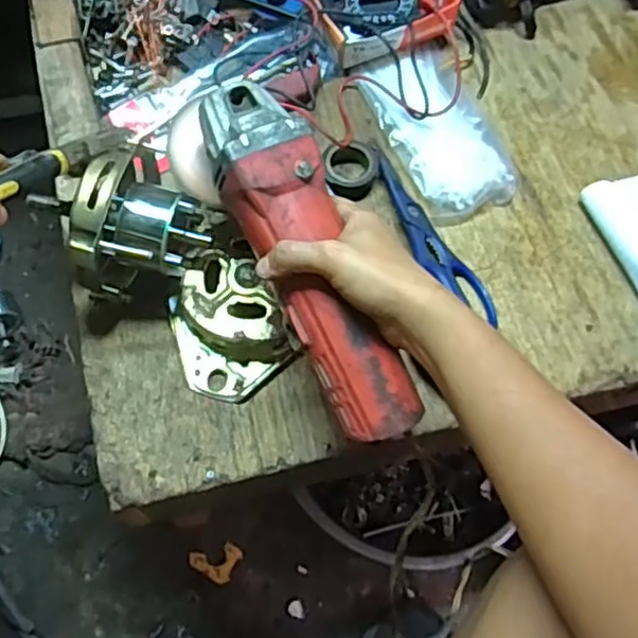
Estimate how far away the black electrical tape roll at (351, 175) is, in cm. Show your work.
Opposite edges: (353, 142), (353, 202)
Real span ≈ 5.4 cm
Span in pixels = 202 - 142 = 60 px
Focal length ≈ 720 px
Depth = focal length * real span / span in pixels = 720 * 5.4 / 60 = 64.8 cm
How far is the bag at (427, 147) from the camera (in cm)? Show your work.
Opposite edges: (392, 59), (478, 213)
Real span ≈ 16.6 cm
Span in pixels = sqrt((478 - 392)^2 + (213 - 59)^2) = 176 px
Depth = focal length * real span / span in pixels = 720 * 16.6 / 176 = 67.9 cm
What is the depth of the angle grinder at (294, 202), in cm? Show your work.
Opposite edges: (205, 93), (418, 421)
Real span ≈ 26.9 cm
Span in pixels = sqrt((418 - 205)^2 + (421 - 93)^2) = 391 px
Depth = focal length * real span / span in pixels = 720 * 26.9 / 391 = 49.5 cm
